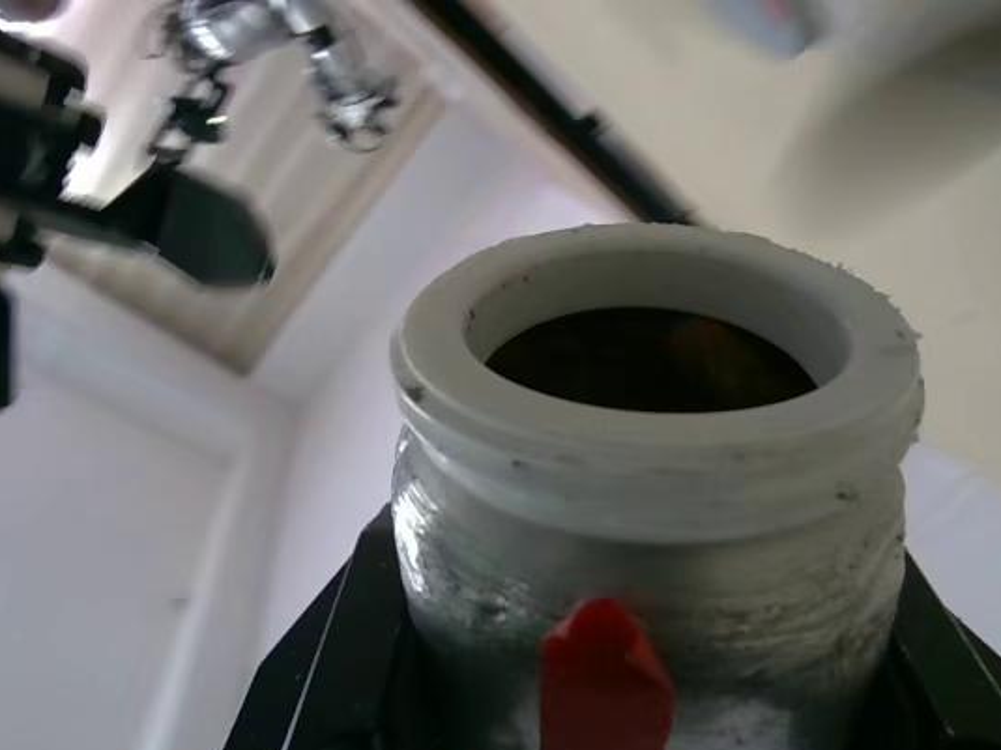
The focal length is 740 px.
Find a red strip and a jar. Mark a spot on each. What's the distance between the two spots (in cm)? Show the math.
Red strip: pixel (588, 749), depth ≈ 5.9 cm
Jar: pixel (741, 528), depth ≈ 5.3 cm
Offset in the image plane ≈ 2.1 cm
Depth offset = 5.9 - 5.3 = 0.6 cm
Straight-line distance = √(offset in the image plane² + depth offset²) = √(2.1² + 0.6²) = 2.2 cm
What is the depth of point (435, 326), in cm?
6.2
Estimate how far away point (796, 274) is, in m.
0.065
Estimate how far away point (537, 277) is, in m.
0.067
